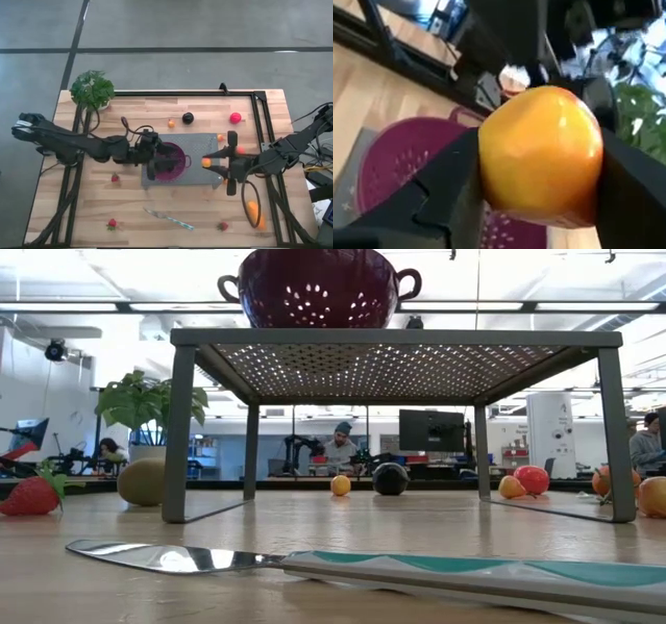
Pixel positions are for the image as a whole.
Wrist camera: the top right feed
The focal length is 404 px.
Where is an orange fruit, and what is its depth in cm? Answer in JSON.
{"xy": [541, 154], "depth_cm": 8.6}
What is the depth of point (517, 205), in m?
0.09
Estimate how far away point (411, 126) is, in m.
0.32
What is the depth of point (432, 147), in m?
0.33
